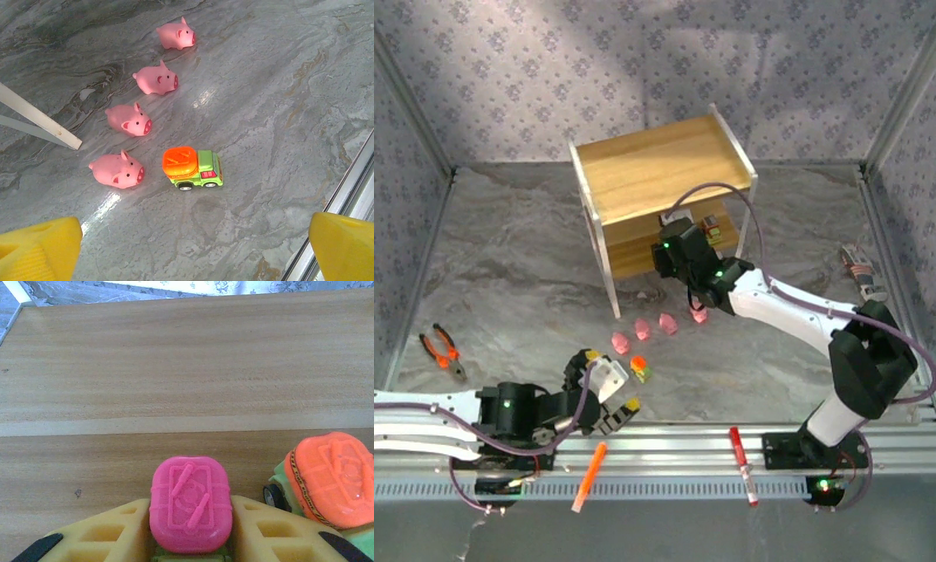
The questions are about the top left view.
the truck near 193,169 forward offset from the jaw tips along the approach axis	91mm
